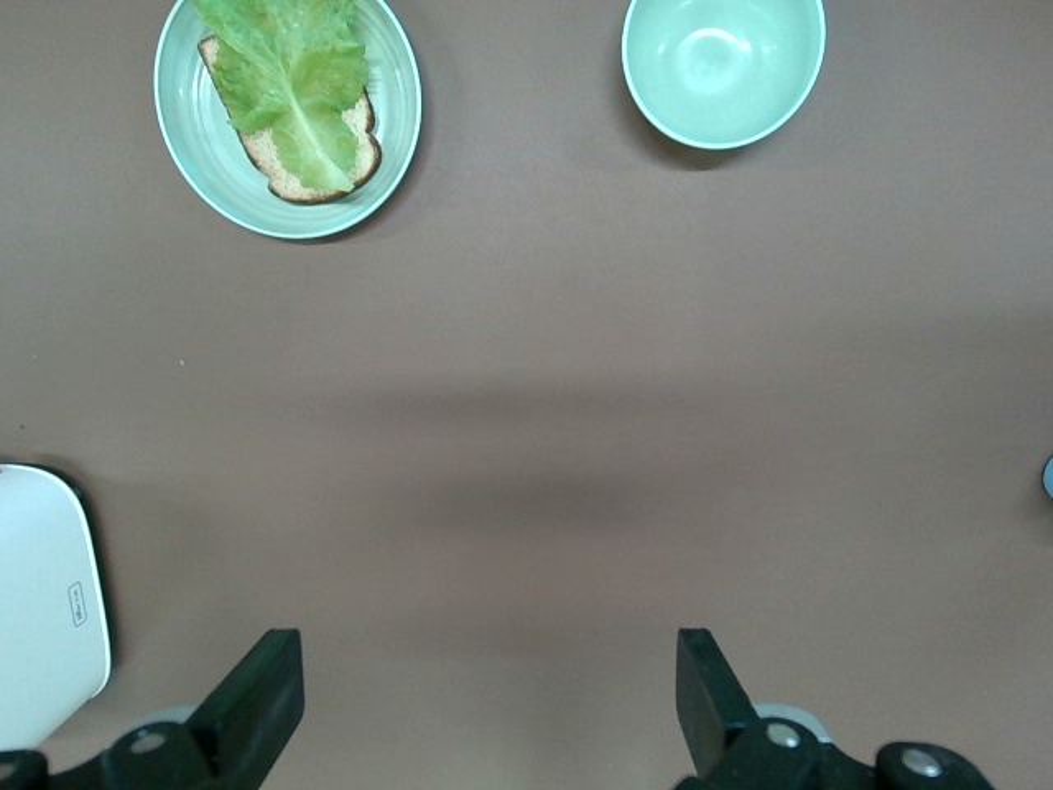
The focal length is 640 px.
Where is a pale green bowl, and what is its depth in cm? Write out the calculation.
Location: (718, 69)
Endpoints: (626, 74), (816, 74)
Size in the image = 816 − 626 = 190 px
Physical size ≈ 12.8 cm
Distance from the camera = focal length × physical size ÷ size in the image = 640 × 12.8 ÷ 190 = 43.1 cm
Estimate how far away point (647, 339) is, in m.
0.521
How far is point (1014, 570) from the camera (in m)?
0.556
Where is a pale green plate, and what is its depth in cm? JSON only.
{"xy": [209, 157], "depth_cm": 48.7}
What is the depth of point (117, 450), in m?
0.557
